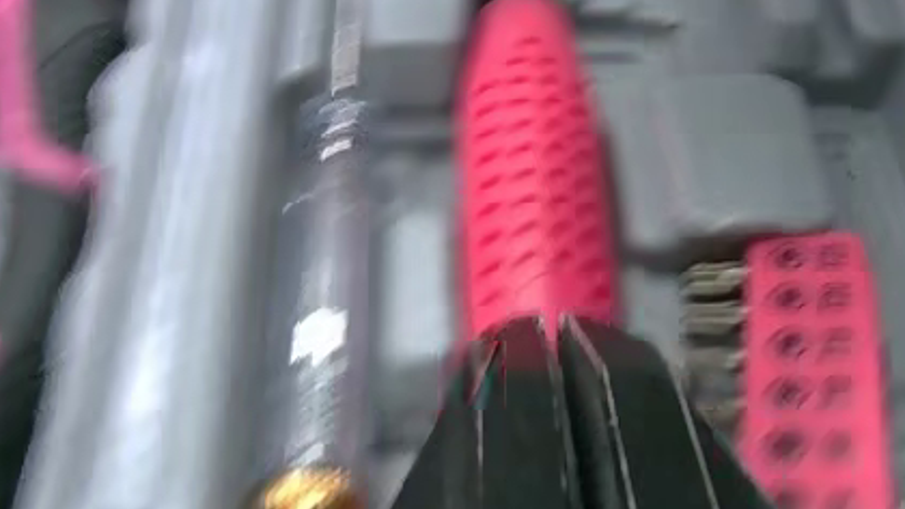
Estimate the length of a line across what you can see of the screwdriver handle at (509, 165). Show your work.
Actual size ≈ 2.3 cm
Edges: (455, 170), (606, 158)
Size in the image = √((606 − 455)² + (170 − 158)²) = 151 px
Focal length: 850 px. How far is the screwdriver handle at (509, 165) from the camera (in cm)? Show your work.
Depth = focal length × actual size ÷ size in the image = 850 × 2.3 ÷ 151 = 12.9 cm
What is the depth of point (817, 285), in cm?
11.4
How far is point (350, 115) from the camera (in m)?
0.135
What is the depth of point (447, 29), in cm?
13.8
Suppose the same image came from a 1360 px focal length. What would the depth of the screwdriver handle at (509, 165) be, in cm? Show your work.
Depth = focal length × actual size ÷ size in the image = 1360 × 2.3 ÷ 151 = 20.7 cm
